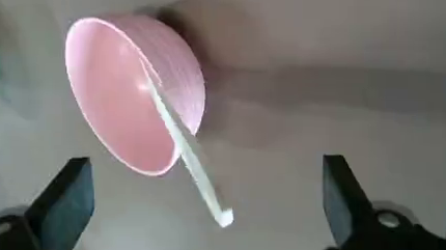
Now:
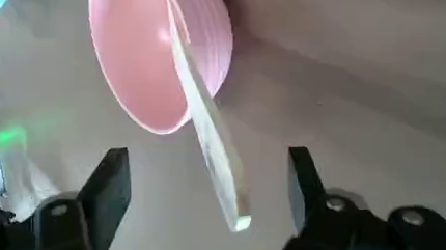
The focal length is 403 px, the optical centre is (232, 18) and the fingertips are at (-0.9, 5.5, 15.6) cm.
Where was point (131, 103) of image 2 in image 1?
[126, 154]
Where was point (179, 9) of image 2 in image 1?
[148, 60]
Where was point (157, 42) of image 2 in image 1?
[137, 93]
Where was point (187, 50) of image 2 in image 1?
[162, 94]
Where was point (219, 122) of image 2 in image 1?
[196, 146]
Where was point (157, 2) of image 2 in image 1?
[128, 58]
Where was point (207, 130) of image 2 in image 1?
[188, 156]
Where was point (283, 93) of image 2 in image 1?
[261, 111]
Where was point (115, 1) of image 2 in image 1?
[91, 67]
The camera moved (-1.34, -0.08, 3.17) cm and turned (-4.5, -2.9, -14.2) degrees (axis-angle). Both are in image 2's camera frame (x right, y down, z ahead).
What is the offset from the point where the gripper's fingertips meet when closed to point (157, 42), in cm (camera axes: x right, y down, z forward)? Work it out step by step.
Match in image 1: (137, 93)
Lens distortion: small
With the camera's turn undone = (137, 93) rotated by (4.5, 2.9, 14.2) degrees = (148, 38)
Shift in x = 148 − 157 = -9 px, too small to triangulate
Depth by eye ≈ 30.3 cm
Right of the camera = (x − centre x) × depth / focal length = (157 − 232) × 30.3 / 403 = -5.6 cm
Down from the camera = (y − centre y) × depth / focal length = (42 − 18) × 30.3 / 403 = 1.8 cm
Offset = (right, down, depth) − fingertips = (-5.6, 1.8, 30.3) − (-0.9, 5.5, 15.6) = (-4.7, -3.7, 14.7) cm
Is that point where the fingertips would close? no
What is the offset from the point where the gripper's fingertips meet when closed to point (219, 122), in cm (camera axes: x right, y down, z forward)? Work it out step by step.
Match in image 1: (196, 146)
Lens distortion: small
With the camera's turn undone = (196, 146) rotated by (4.5, 2.9, 14.2) degrees = (191, 102)
Shift in x = 191 − 219 = -28 px
Pixels from centre = 191 − 232 = -41 px
Depth = (focal length × move right − pixels from centre × move ahead) / shift = (403 × (-1.34) − (-41) × 3.17) / (-28) = (-540.02 − (-129.97)) / (-28) = -410.05 / (-28) = 14.6 cm
Right of the camera = (x − centre x) × depth / focal length = (219 − 232) × 14.6 / 403 = -0.5 cm
Down from the camera = (y − centre y) × depth / focal length = (122 − 18) × 14.6 / 403 = 3.8 cm
Offset = (right, down, depth) − fingertips = (-0.5, 3.8, 14.6) − (-0.9, 5.5, 15.6) = (0.4, -1.7, -1.0) cm
Is that point where the fingertips would close? maybe
